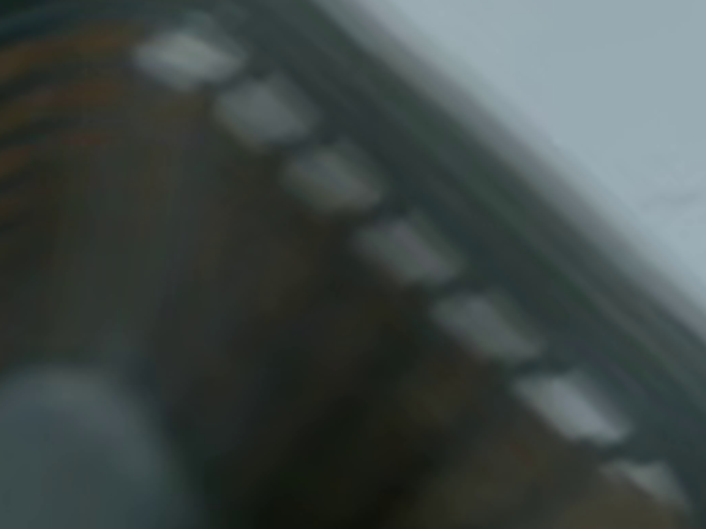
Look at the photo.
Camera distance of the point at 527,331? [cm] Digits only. 27.4
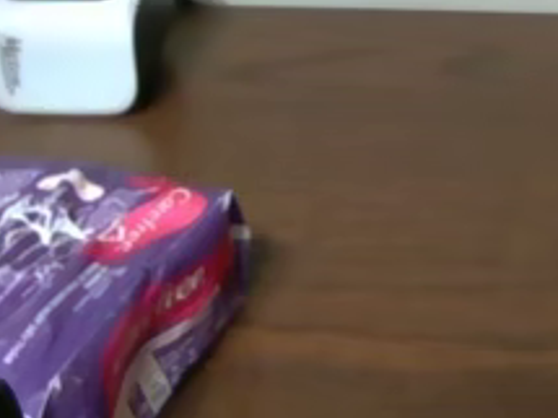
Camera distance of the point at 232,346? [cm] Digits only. 34.4
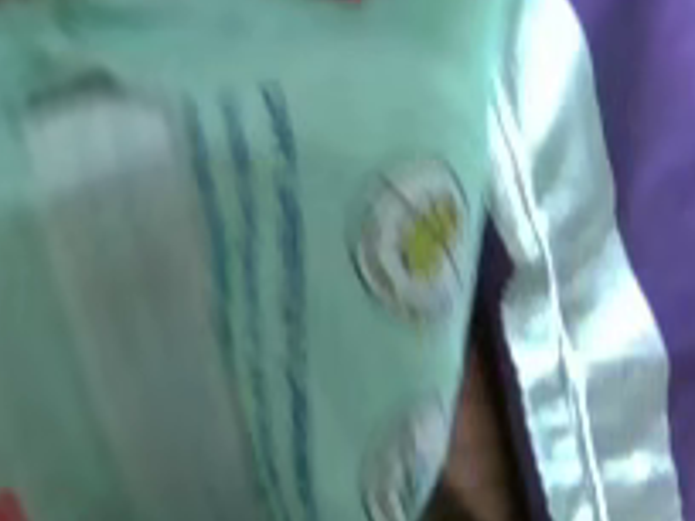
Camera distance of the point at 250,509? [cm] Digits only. 9.3
